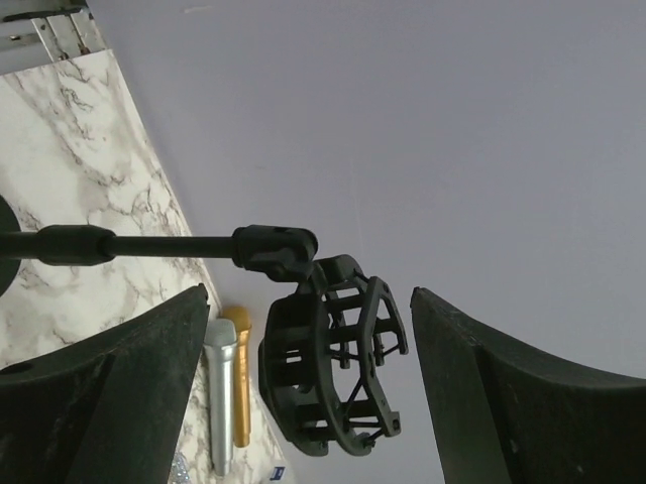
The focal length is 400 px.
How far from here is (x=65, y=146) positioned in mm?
365

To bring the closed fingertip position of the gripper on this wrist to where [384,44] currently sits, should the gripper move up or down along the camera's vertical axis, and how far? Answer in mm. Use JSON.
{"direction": "up", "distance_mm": 210}

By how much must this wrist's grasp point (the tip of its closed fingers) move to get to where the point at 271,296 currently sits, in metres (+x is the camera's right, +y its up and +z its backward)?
(-0.077, -0.058, -0.454)

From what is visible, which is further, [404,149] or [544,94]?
[404,149]

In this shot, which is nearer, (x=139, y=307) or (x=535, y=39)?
(x=535, y=39)

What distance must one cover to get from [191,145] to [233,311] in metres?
0.264

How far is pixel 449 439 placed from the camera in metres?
0.101

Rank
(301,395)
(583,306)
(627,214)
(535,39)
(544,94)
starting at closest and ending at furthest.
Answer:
(301,395), (535,39), (544,94), (627,214), (583,306)

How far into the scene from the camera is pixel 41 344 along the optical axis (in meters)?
0.340

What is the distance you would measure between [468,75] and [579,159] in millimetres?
143

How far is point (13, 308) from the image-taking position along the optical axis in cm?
31.8

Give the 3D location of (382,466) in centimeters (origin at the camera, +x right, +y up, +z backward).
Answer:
(11.7, -45.7, -81.6)

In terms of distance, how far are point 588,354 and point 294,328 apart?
52.6 cm

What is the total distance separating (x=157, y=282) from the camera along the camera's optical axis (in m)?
0.485

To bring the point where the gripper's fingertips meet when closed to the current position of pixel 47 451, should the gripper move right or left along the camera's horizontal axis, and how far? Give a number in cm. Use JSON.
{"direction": "left", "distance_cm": 3.9}

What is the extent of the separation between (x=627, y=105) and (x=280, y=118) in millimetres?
335

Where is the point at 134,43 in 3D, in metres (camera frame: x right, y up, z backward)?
(-0.206, 0.219, -0.422)

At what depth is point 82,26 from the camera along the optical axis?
1.318 ft

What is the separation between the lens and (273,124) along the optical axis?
442mm

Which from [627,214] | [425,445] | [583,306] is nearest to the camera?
[627,214]

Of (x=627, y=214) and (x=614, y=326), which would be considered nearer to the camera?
(x=627, y=214)

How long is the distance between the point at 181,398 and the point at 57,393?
59 millimetres

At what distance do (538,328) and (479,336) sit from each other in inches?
19.79

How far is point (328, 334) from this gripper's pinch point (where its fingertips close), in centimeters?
3.4

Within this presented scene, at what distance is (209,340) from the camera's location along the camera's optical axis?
55.5cm

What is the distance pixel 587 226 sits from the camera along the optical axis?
430 mm

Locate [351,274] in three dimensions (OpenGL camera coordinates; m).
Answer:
(0.014, -0.015, -0.217)
